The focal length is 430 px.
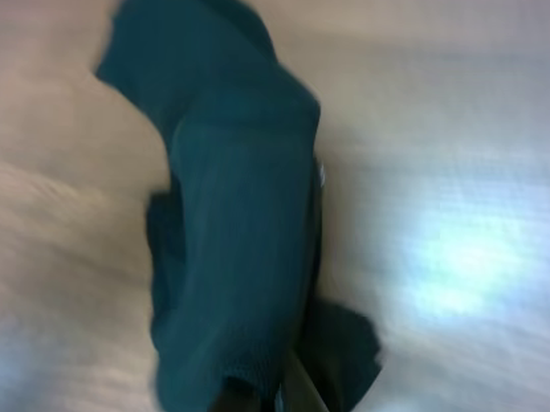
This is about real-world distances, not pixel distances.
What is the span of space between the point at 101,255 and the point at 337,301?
10.23 inches

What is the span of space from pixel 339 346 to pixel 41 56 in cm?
53.4

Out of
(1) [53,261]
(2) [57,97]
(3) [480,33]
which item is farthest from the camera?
(2) [57,97]

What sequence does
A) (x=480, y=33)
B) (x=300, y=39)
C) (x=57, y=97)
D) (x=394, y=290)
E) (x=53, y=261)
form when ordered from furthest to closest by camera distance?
(x=57, y=97) > (x=53, y=261) > (x=300, y=39) > (x=480, y=33) > (x=394, y=290)

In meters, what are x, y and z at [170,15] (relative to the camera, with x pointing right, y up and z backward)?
(-0.115, 0.210, -0.473)

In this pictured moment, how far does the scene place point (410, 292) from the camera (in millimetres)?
352

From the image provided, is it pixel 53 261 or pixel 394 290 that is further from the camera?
pixel 53 261

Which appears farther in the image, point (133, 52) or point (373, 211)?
point (133, 52)

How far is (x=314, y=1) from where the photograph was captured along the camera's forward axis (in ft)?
1.486

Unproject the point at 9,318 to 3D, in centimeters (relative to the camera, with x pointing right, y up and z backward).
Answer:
(-30.4, -12.9, -48.1)

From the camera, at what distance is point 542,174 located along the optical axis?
0.342m

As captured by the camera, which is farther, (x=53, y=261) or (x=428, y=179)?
(x=53, y=261)

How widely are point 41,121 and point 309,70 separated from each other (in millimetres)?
350

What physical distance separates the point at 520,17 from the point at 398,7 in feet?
0.351

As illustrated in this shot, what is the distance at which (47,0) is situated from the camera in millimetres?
599

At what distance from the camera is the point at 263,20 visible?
1.539 ft

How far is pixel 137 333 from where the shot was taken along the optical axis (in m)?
0.423

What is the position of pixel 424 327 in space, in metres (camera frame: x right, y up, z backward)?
(0.119, -0.097, -0.341)

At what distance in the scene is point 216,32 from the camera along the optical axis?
1.482 feet

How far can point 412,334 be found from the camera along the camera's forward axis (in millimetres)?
343

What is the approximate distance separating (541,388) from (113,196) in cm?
43.1

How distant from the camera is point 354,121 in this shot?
0.405 metres

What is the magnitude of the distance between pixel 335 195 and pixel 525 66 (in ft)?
0.630
